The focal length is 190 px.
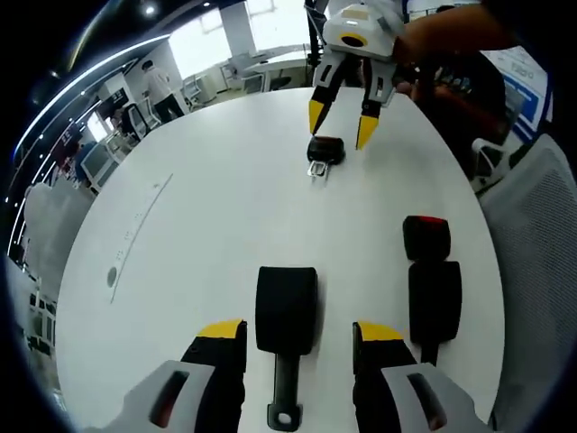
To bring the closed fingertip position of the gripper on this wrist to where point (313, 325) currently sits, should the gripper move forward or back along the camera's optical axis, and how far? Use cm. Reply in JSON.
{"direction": "forward", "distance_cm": 2.6}

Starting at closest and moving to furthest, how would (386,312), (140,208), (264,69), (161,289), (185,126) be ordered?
(386,312)
(161,289)
(140,208)
(185,126)
(264,69)

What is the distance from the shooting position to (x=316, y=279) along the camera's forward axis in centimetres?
16.3

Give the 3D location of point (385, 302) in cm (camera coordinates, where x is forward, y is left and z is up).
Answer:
(15.4, -8.3, -6.8)

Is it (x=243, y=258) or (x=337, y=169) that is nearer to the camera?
(x=243, y=258)

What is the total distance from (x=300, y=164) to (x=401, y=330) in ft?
0.809

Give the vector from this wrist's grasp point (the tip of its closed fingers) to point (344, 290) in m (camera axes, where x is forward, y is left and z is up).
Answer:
(0.052, -0.042, 0.001)

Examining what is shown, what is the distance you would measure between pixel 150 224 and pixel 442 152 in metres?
0.539

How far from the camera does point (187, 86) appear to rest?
2492 millimetres

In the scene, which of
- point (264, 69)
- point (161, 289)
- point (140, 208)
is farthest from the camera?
point (264, 69)

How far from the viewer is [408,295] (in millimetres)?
152

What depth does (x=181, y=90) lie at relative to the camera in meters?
2.387

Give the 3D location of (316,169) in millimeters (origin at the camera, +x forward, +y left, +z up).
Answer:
(257, -29, 83)

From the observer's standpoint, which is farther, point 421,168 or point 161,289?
point 421,168

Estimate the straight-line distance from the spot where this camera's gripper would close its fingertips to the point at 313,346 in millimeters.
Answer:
54

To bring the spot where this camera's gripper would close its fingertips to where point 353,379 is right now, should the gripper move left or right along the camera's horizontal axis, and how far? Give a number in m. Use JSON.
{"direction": "right", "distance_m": 0.046}

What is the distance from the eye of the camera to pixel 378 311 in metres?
0.151

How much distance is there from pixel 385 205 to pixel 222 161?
0.903 feet

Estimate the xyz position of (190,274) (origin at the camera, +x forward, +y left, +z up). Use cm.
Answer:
(19.8, 12.5, -5.4)

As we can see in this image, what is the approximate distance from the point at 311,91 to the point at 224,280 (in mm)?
573

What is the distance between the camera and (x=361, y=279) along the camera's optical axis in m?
0.171

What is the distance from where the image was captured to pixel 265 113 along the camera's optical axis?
413 millimetres

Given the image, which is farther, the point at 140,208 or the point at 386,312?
the point at 140,208

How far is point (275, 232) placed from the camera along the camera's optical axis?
21.3 cm

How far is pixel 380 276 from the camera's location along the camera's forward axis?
16.8 centimetres

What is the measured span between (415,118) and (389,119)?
0.080 meters

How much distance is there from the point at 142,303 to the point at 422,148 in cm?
50.4
